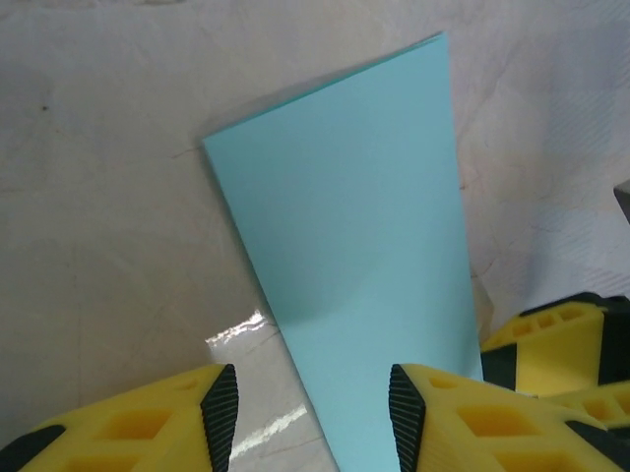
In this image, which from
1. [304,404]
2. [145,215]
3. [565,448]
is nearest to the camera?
[565,448]

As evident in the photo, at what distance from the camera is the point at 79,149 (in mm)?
67

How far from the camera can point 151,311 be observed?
0.081 metres

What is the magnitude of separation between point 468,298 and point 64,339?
16.3 cm

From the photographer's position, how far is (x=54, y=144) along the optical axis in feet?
0.211

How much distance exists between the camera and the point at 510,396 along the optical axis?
0.070 metres

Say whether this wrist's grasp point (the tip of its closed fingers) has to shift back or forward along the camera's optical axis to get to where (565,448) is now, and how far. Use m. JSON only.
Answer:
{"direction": "back", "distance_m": 0.038}

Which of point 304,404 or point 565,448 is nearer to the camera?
point 565,448

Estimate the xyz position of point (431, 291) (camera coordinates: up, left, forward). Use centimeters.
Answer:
(-2.2, -5.0, 15.7)

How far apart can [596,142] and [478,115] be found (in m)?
0.175

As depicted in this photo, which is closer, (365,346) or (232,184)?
(232,184)

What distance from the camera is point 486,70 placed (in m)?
0.151

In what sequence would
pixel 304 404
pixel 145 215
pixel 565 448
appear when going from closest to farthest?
pixel 565 448
pixel 145 215
pixel 304 404

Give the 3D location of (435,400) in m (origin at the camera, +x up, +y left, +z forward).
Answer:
(-0.029, -0.023, 0.069)

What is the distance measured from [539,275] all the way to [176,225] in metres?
0.241

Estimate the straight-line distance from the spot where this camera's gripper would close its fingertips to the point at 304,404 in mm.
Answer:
31

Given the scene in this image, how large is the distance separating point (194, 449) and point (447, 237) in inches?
4.93

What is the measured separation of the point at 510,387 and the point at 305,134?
0.176 metres

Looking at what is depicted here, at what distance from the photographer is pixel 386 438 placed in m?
0.157

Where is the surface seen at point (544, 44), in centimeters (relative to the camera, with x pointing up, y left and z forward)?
(9.1, -11.1, 18.1)

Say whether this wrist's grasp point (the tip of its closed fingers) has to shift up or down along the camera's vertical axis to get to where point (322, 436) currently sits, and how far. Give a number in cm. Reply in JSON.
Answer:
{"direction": "down", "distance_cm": 3.1}

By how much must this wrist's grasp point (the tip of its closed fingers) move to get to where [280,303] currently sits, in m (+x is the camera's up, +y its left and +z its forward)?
(0.017, 0.009, 0.011)

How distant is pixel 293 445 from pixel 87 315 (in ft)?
0.257

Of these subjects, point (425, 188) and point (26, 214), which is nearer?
point (26, 214)

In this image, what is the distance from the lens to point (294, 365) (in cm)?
11.3

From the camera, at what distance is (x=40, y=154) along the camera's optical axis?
0.207ft

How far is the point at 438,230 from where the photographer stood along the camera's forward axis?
15.1 centimetres
